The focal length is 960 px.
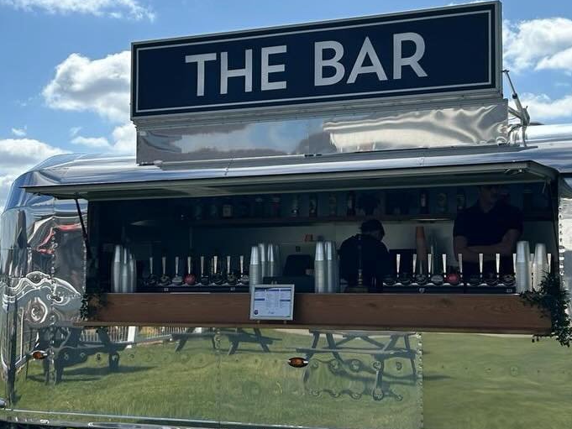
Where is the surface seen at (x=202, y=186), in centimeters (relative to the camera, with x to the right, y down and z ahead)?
(-61, -20, 698)

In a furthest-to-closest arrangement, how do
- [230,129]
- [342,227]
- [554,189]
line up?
1. [342,227]
2. [230,129]
3. [554,189]

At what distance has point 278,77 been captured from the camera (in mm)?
7255

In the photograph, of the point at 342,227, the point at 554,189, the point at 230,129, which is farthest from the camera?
the point at 342,227

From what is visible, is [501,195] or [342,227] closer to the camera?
[501,195]

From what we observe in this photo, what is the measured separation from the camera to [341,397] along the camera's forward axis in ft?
21.2

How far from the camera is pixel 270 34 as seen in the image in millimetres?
7295

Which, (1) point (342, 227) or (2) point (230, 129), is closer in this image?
(2) point (230, 129)

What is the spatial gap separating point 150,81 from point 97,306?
6.03ft

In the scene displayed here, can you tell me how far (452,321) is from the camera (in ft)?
20.4

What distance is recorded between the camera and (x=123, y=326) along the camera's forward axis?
7.21m

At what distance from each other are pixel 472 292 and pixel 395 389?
85cm

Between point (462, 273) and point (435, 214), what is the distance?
792 millimetres

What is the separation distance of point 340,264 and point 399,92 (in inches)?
56.9

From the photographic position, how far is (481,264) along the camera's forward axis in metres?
6.97

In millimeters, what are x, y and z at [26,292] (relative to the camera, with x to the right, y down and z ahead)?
(-2045, 612, 7638)

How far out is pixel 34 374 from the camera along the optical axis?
24.7 feet

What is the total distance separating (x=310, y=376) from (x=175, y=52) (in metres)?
2.84

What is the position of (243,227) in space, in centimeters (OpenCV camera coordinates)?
(-40, 11, 901)

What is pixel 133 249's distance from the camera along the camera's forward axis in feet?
26.8

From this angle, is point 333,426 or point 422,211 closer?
point 333,426

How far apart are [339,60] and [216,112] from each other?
1053mm

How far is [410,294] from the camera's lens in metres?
6.46
